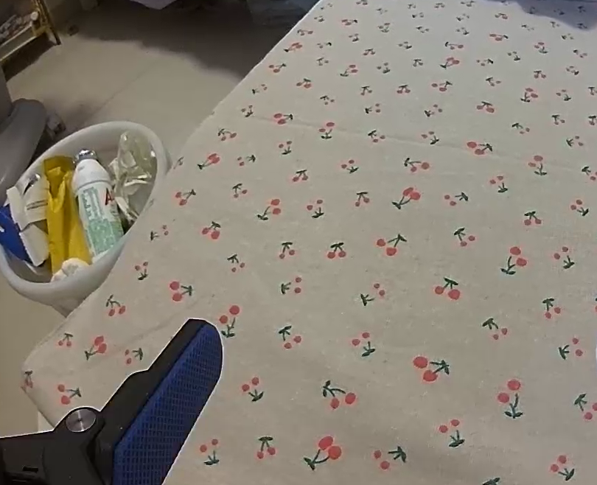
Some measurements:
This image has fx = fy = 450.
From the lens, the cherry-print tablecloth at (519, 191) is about 25 cm away.
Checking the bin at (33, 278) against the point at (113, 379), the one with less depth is the point at (113, 379).
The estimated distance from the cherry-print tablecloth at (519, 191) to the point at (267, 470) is 21 cm.
